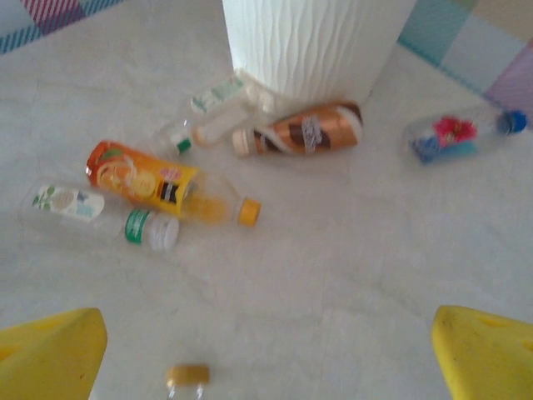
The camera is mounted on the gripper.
Scanning the camera image from right to left, does the yellow cap at (187, 376) show up earlier than the gripper? No
After a horizontal flip of this frame, like a selfie preview, where would the orange bottle at (154, 182) appear: right or left? Right
Where would you grab the orange bottle at (154, 182), its right or left side, to pull it in toward the middle of the image? Right
